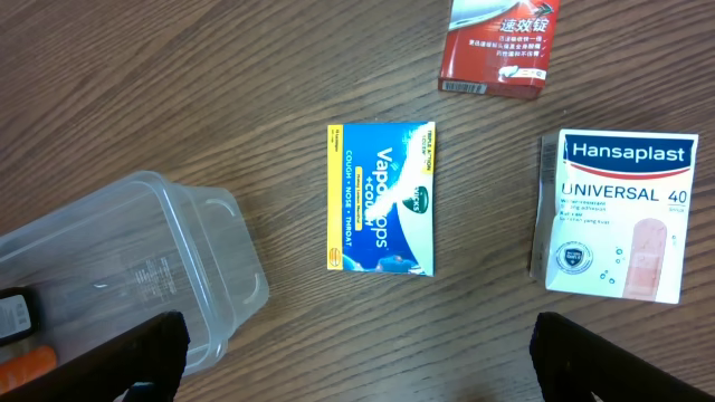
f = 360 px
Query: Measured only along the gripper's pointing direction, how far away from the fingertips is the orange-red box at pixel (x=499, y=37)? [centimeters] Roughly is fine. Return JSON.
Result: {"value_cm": 20}
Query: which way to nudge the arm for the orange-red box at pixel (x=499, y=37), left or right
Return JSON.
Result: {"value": "right"}
